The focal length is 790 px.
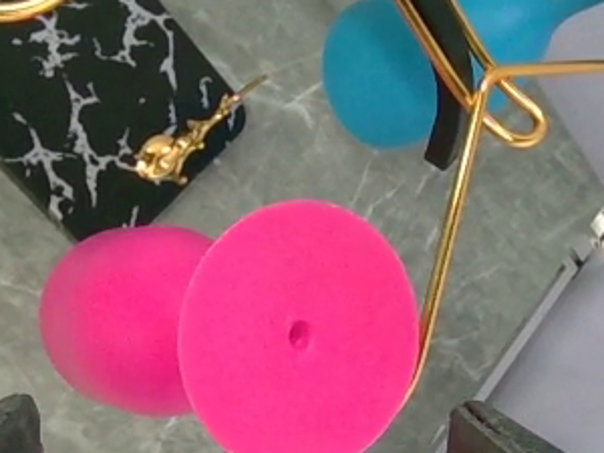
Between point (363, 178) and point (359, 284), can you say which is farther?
point (363, 178)

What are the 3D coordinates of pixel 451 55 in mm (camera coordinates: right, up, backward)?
(48, 55, -265)

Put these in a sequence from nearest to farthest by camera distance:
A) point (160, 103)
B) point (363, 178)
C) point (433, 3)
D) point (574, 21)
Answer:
point (433, 3) → point (160, 103) → point (363, 178) → point (574, 21)

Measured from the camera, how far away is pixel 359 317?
0.23m

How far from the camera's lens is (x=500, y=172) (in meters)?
0.65

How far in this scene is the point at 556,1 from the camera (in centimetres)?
34.1

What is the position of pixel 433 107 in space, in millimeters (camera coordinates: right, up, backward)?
(62, 55, -385)

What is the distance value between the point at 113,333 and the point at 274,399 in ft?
0.31

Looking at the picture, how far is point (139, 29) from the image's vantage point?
19.15 inches

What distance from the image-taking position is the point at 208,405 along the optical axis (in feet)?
0.66

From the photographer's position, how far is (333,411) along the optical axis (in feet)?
0.72

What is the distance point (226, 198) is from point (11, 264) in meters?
0.14

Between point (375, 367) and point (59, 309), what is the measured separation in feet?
0.48

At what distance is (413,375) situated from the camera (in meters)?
0.24

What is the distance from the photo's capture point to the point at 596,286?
0.70 m

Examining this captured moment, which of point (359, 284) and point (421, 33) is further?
point (421, 33)

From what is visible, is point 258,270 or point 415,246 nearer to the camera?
point 258,270

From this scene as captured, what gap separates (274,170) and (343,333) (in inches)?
12.84

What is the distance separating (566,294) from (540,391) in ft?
0.39

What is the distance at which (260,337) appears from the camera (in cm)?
21.3

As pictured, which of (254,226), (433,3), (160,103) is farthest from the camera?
(160,103)

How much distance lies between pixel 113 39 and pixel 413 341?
316 mm

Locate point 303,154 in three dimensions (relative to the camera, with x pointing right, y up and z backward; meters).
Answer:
(0.000, 0.049, -0.556)
